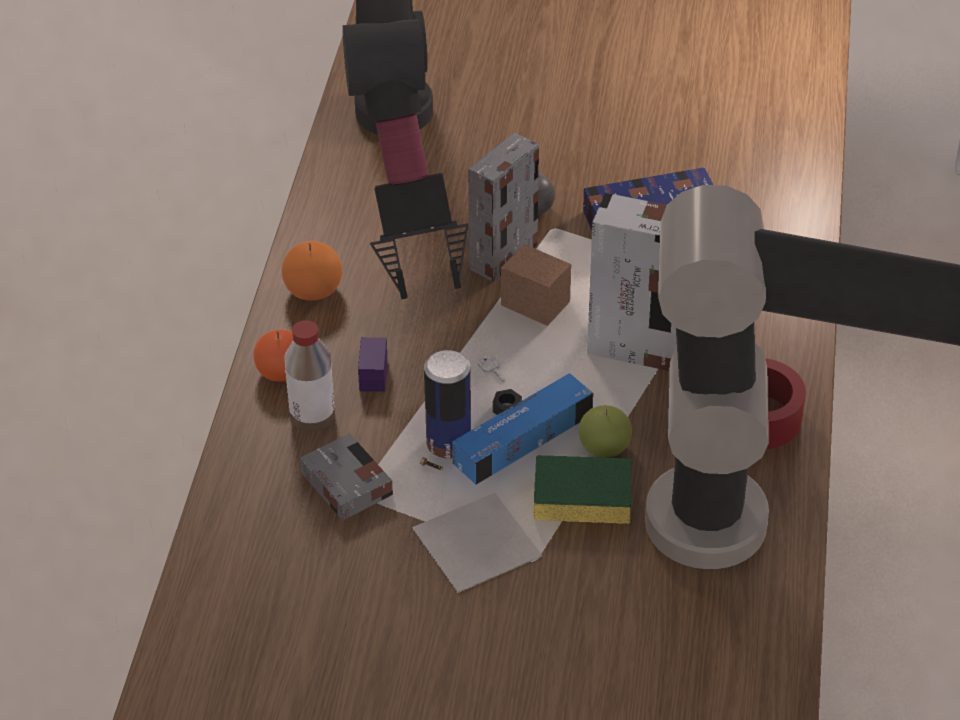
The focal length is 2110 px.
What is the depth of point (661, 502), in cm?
238.6
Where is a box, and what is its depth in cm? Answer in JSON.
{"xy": [521, 428], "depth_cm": 246.3}
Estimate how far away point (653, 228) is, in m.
2.45
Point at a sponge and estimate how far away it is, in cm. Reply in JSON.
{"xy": [583, 489], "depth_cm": 240.0}
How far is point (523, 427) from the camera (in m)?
2.46
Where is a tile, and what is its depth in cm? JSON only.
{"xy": [476, 542], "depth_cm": 238.7}
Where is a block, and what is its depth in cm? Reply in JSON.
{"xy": [372, 364], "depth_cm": 254.3}
